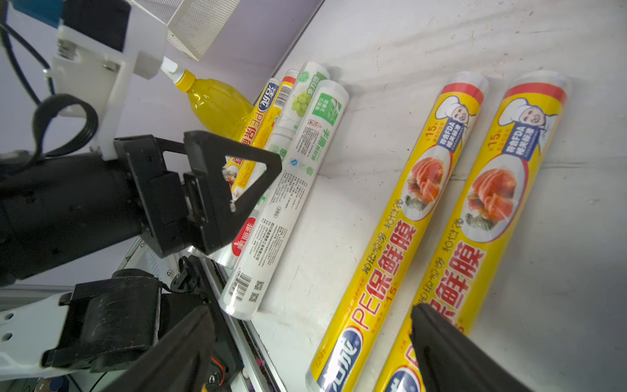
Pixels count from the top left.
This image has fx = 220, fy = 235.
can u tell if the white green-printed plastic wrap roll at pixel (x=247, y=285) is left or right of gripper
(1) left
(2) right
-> 1
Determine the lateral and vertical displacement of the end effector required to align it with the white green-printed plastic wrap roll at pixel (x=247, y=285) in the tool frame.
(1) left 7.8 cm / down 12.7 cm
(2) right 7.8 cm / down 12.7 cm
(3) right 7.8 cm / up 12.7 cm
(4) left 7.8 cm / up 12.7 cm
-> 1
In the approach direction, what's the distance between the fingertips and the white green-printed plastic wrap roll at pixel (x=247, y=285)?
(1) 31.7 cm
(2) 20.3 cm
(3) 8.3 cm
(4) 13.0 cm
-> 4
